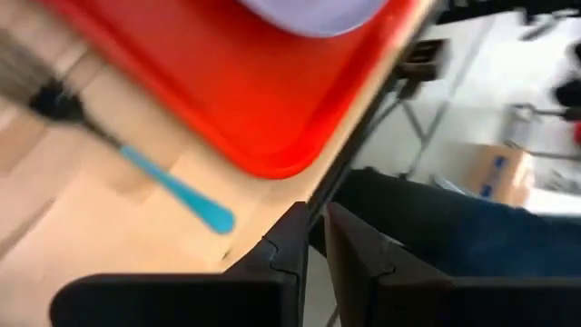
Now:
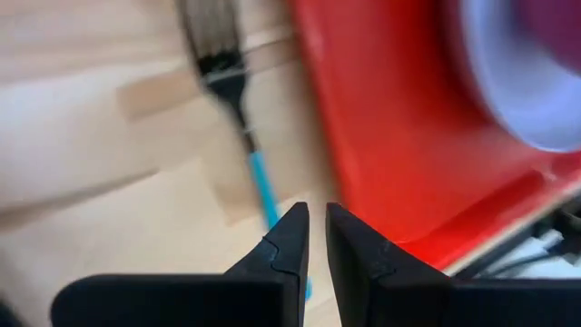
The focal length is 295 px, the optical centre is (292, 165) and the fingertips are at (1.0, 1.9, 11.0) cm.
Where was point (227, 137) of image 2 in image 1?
[94, 147]
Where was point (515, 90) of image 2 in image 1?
out of view
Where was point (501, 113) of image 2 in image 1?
[292, 25]
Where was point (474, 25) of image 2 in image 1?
out of view
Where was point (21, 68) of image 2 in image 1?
out of view
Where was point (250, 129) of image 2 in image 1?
[109, 133]
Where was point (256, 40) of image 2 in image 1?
[65, 64]
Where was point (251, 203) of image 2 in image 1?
[147, 182]
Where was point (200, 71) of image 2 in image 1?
[36, 110]
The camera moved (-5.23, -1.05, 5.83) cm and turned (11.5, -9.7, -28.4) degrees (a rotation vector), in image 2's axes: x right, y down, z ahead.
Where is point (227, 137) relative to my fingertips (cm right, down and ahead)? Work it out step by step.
In image 1: (94, 147)
Lens distortion: small
Corrected for the turn = (94, 147) rotated by (-11.5, 9.7, 28.4) degrees = (176, 132)
Shift in x = 176 - 227 = -51 px
Pixels from centre = 176 - 292 = -116 px
Depth = (focal length × move right - pixels from centre × move ahead) / shift = (295 × (-5.23) - (-116) × 5.83) / (-51) = (-1542.85 - (-676.28)) / (-51) = -866.57 / (-51) = 17.0 cm
Right of the camera = (x - centre x) × depth / focal length = (227 - 292) × 17.0 / 295 = -3.7 cm
Down from the camera = (y - centre y) × depth / focal length = (137 - 165) × 17.0 / 295 = -1.6 cm
From the fingertips = (right, down, depth) - fingertips = (-3.7, -1.6, 17.0) - (1.0, 1.9, 11.0) = (-4.7, -3.5, 6.0) cm
Would closing now pinch that exact spot? no
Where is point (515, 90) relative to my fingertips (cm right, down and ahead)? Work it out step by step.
In image 1: out of view, so can't triangulate
Depth ≈ 21.4 cm
Right of the camera ≈ 16.4 cm
Down from the camera ≈ -5.6 cm
From the fingertips = (right, down, depth) - fingertips = (16.4, -5.6, 21.4) - (1.0, 1.9, 11.0) = (15.4, -7.5, 10.4) cm
Would closing now pinch that exact spot? no
